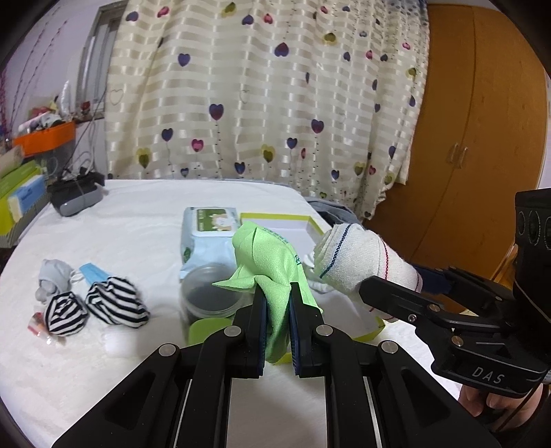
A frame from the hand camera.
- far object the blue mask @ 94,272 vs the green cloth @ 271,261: The blue mask
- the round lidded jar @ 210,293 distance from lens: 20.7 cm
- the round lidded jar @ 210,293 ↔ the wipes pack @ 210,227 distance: 10.5 cm
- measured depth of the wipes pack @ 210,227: 28.1 cm
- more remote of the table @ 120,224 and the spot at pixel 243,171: The spot at pixel 243,171
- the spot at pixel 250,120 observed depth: 67.6 cm
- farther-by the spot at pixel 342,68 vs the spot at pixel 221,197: 13.9 cm
